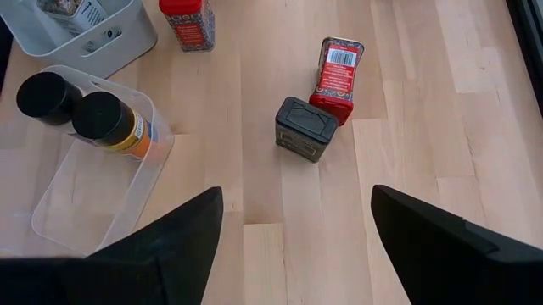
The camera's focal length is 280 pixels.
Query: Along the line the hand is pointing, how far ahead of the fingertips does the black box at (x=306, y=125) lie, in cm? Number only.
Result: 16.4
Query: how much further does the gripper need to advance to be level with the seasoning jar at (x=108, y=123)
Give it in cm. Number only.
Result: 13.5
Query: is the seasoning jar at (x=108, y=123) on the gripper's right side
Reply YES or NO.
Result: NO.
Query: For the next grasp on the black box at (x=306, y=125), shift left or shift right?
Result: right
